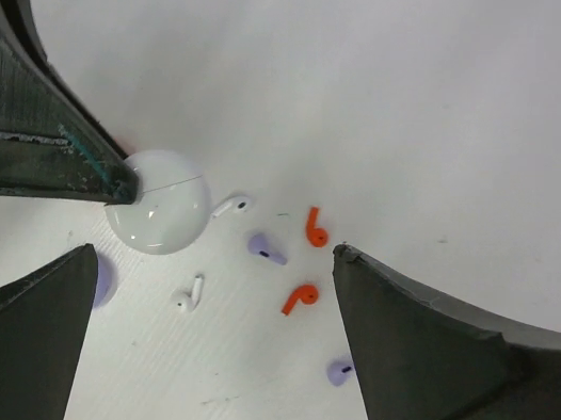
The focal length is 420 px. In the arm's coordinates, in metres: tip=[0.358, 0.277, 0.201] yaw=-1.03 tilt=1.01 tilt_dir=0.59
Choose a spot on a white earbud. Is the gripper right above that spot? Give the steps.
White earbud: pixel (185, 301)
Going straight down, the gripper lands at: (234, 255)
Error right in the picture ≈ -0.039 m
Error up in the picture ≈ -0.036 m
Picture right, in the arm's axes = (cos(yaw), sin(yaw)) = (cos(-1.03), sin(-1.03)) = (0.515, -0.857)
Picture up, in the arm's axes = (-sin(yaw), cos(yaw)) = (0.857, 0.515)
Move = error right * picture right + error up * picture up = -0.039 * (0.515, -0.857) + (-0.036) * (0.857, 0.515) = (-0.051, 0.015) m
Target = tip + move = (0.358, 0.277) + (-0.051, 0.015) = (0.307, 0.292) m
Length of the move = sqrt((-0.051)^2 + 0.015^2) = 0.053 m
Lined up (within 0.02 m)? 0.053 >= 0.02, so no
